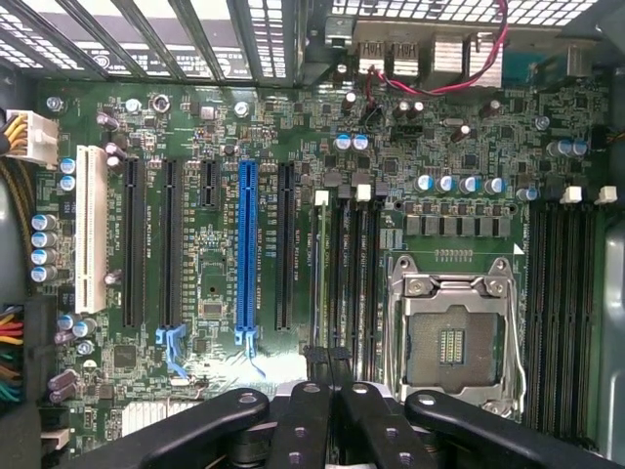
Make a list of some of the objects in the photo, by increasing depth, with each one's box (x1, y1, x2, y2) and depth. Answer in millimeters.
1. white power connector: [7, 109, 59, 170]; 192 mm
2. white expansion slot: [75, 146, 107, 314]; 193 mm
3. green motherboard: [37, 81, 607, 454]; 195 mm
4. black memory slot: [200, 160, 221, 210]; 202 mm
5. black memory slot: [120, 158, 146, 327]; 202 mm
6. black memory slot: [275, 162, 296, 331]; 203 mm
7. blue expansion slot: [235, 161, 258, 355]; 206 mm
8. black memory slot: [160, 160, 183, 327]; 206 mm
9. black memory slot: [327, 199, 347, 348]; 213 mm
10. black memory slot: [309, 206, 321, 346]; 214 mm
11. black memory slot: [363, 200, 381, 381]; 215 mm
12. black memory slot: [524, 203, 598, 441]; 220 mm

